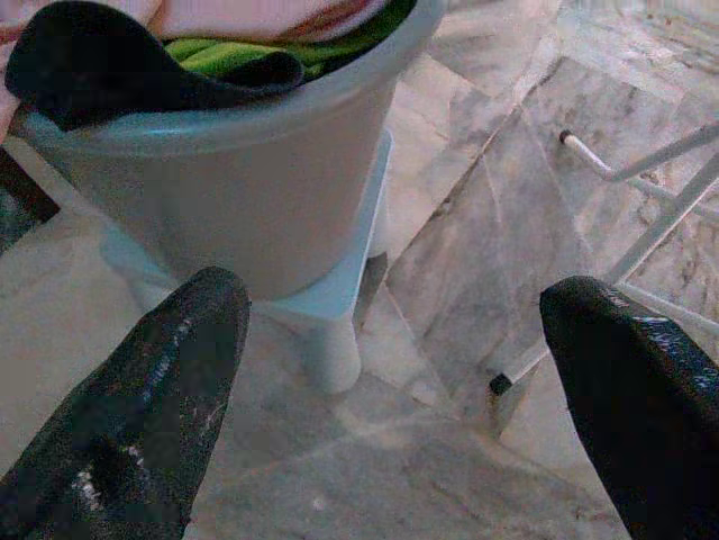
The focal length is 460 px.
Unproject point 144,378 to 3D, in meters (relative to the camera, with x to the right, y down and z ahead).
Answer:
(-0.030, 0.015, 0.061)

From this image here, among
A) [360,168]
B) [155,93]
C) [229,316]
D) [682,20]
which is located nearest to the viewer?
[229,316]

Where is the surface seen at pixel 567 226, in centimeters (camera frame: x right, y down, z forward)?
(39.4, -7.8, 85.9)

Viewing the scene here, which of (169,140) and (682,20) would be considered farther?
(682,20)

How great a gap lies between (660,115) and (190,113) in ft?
3.721

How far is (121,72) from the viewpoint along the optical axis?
0.169 meters

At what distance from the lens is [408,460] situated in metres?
0.664

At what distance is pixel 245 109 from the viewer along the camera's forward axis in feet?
0.611

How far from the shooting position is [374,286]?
77.7 centimetres

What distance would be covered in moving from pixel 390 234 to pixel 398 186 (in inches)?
4.23

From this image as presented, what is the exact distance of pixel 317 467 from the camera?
2.129ft

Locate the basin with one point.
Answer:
(247, 191)

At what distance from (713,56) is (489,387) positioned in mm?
1038

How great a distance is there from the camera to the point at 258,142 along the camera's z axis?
0.652 feet

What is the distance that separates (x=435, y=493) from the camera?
2.126ft

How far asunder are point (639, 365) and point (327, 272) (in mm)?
400

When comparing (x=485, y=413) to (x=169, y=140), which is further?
(x=485, y=413)

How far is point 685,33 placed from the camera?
1.128 m
